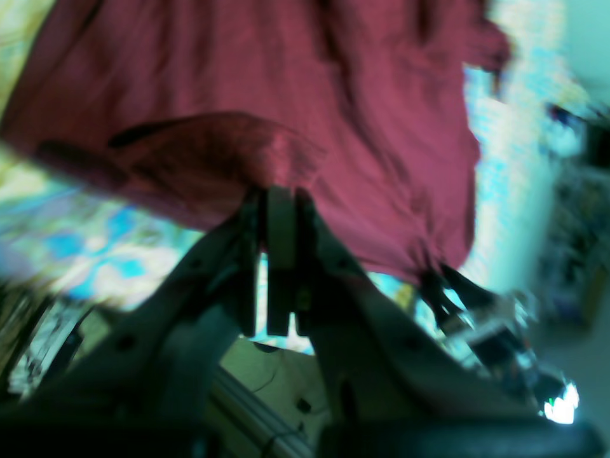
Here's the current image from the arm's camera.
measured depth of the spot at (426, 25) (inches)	15
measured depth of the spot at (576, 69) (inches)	34
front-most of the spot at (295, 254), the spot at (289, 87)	spot at (295, 254)
